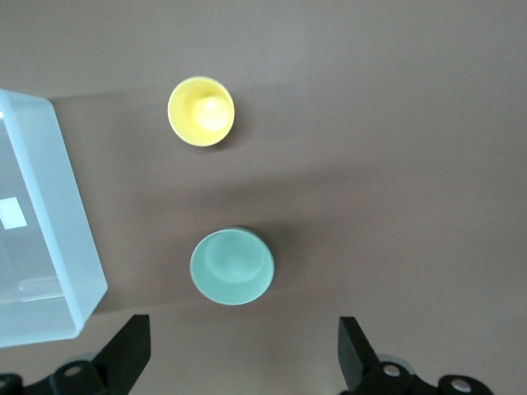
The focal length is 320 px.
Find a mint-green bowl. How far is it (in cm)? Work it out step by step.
Pixel: (231, 262)
Endpoints: (203, 239), (260, 296)
Apparent size = sqrt((260 - 203)^2 + (296 - 239)^2) = 81 px
Actual size: about 12.5 cm
Depth = focal length * actual size / apparent size = 320 * 12.5 / 81 = 49.4 cm
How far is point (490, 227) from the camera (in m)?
0.500
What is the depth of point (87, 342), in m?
0.555
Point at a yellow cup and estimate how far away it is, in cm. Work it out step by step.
Pixel: (200, 102)
Endpoints: (201, 76), (201, 146)
Apparent size = 146 - 76 = 70 px
Actual size: about 8.9 cm
Depth = focal length * actual size / apparent size = 320 * 8.9 / 70 = 40.7 cm
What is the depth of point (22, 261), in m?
0.504
